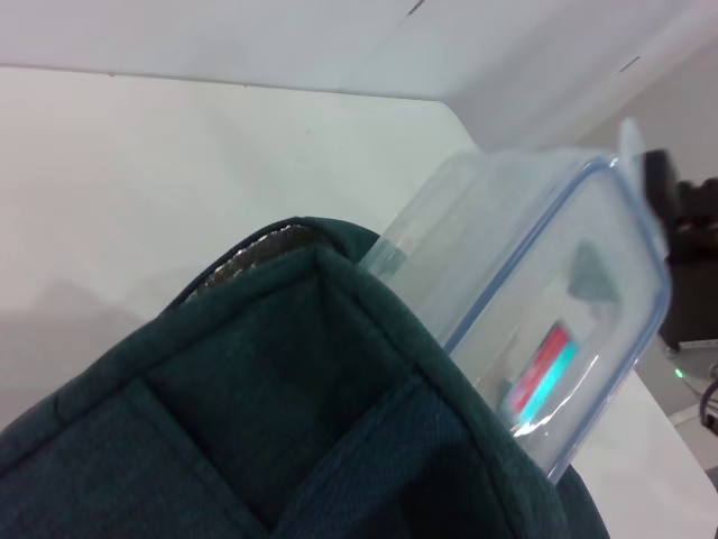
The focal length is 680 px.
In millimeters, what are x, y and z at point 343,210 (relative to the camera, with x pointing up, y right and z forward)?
(54, -7, 590)

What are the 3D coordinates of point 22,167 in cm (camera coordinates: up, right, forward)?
(5.9, -18.4, 38.7)

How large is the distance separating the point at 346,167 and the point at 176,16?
0.221m

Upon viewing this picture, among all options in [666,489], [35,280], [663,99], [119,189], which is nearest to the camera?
[35,280]

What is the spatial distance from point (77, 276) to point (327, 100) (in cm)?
37.0

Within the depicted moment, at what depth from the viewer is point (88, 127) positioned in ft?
1.435

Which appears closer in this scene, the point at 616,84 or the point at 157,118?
the point at 157,118

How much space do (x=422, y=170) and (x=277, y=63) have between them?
22.4cm

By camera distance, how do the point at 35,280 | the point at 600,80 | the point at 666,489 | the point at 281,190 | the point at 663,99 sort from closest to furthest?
the point at 35,280, the point at 281,190, the point at 666,489, the point at 600,80, the point at 663,99

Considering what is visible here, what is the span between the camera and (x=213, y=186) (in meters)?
0.490

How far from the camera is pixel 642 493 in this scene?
68.2cm

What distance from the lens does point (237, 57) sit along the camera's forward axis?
536 mm

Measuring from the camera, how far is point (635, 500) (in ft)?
2.182

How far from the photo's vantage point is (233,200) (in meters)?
0.497

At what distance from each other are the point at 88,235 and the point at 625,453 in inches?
22.45

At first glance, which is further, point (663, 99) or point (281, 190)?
point (663, 99)

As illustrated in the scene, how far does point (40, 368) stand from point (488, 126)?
0.853 metres

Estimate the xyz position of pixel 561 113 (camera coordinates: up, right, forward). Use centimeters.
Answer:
(28.1, 37.2, 122.0)

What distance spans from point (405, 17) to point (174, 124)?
9.59 inches

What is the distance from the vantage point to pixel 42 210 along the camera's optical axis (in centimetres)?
38.0

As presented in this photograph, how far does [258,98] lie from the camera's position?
59.3cm

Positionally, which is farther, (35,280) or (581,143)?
(581,143)

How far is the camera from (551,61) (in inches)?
36.58
